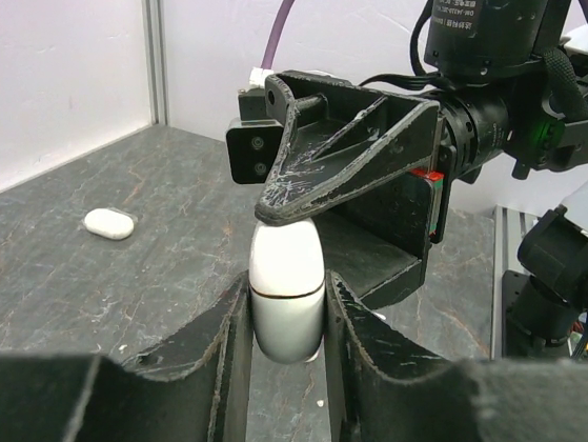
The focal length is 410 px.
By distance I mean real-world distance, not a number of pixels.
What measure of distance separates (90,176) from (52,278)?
0.830 feet

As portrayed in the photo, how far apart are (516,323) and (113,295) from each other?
469 millimetres

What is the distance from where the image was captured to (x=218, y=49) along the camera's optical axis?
811mm

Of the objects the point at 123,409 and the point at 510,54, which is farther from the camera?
the point at 510,54

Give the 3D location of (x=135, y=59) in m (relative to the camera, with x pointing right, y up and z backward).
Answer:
(-0.318, 0.323, -0.828)

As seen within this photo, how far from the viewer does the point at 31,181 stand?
2.124ft

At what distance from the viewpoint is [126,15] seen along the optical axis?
2.547 ft

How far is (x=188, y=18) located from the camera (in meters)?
0.804

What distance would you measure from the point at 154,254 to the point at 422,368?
50.8 centimetres

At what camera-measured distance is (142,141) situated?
0.813 m

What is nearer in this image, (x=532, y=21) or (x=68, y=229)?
(x=532, y=21)

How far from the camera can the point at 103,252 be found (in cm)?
52.5

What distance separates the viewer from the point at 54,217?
577 mm

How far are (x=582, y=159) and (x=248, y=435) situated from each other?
0.324 m

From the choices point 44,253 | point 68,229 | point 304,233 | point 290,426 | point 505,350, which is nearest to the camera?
point 304,233

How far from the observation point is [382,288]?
177 millimetres

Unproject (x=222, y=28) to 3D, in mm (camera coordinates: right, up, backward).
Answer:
(-136, 364, -788)

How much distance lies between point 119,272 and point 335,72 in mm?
498

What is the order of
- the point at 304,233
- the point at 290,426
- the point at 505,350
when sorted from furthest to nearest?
the point at 505,350 → the point at 290,426 → the point at 304,233

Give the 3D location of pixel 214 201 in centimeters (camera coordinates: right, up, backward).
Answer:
(-12.7, 3.0, -65.6)

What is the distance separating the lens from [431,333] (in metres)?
0.470

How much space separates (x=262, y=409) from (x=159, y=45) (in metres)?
0.757

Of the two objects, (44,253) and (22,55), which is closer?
(44,253)
